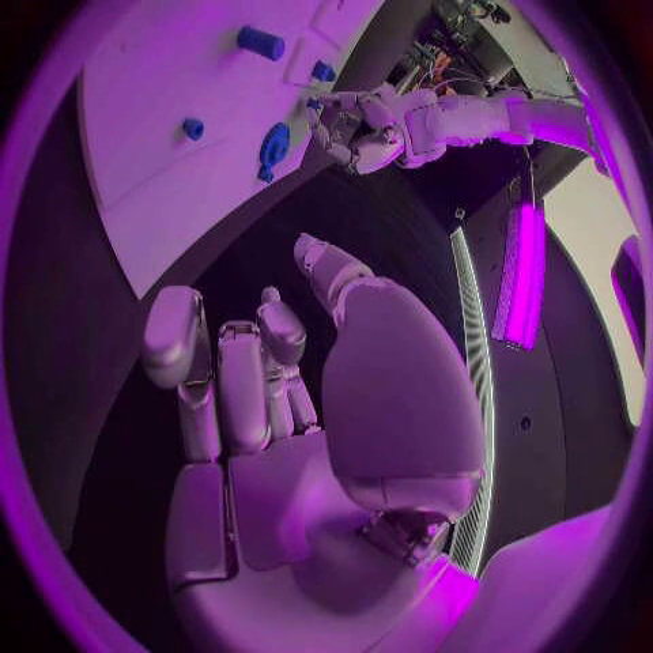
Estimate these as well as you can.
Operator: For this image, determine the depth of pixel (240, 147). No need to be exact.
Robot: 18 cm, roughly.
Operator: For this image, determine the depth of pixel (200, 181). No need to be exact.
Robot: 15 cm, roughly.
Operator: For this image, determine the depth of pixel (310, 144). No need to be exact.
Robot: 36 cm, roughly.
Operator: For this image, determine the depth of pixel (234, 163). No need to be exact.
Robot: 19 cm, roughly.
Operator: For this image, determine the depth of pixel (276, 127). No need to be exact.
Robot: 20 cm, roughly.
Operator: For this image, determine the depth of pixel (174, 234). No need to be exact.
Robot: 16 cm, roughly.
